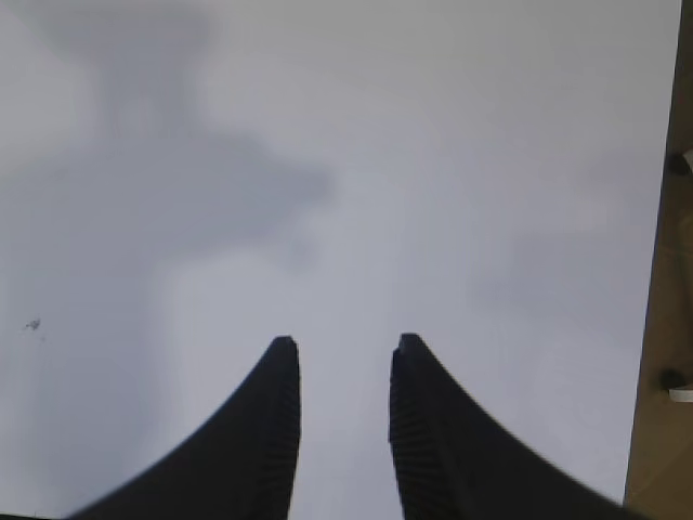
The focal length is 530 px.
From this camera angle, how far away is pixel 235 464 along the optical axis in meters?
0.071

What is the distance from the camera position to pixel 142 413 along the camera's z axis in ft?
0.966

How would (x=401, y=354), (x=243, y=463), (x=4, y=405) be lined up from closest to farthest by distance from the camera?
(x=243, y=463), (x=401, y=354), (x=4, y=405)

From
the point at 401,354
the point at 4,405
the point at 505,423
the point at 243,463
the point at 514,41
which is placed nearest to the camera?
the point at 243,463

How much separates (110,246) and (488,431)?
0.268 meters

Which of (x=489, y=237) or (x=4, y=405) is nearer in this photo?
(x=4, y=405)

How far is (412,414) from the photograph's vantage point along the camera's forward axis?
95 mm

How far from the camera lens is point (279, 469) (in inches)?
3.53

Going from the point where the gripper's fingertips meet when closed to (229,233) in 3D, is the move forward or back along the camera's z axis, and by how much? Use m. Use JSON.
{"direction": "forward", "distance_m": 0.193}

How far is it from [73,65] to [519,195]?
287 millimetres

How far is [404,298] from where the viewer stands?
33.8 cm

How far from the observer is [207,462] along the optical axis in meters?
0.072

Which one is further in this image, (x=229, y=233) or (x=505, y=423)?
(x=505, y=423)

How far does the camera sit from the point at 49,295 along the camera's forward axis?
0.945 ft

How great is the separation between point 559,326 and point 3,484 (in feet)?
1.118

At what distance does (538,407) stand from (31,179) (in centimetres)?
33.7

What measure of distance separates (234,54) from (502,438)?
0.979 feet

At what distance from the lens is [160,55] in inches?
12.32

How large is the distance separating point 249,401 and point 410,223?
26.4 centimetres

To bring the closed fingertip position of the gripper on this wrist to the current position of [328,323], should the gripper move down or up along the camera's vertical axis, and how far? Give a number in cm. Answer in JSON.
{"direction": "down", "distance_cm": 2.6}

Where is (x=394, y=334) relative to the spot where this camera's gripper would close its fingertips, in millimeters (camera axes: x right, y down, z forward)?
(30, 34, 213)

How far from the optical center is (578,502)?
0.202 ft

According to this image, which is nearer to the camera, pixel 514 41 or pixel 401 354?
pixel 401 354

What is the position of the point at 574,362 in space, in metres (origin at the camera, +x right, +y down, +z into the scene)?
(0.154, 0.084, 0.365)

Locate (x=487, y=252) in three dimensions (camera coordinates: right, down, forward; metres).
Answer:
(0.093, 0.009, 0.356)

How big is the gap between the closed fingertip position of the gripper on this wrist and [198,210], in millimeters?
213

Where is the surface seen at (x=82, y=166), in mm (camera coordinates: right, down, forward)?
(-148, -41, 298)
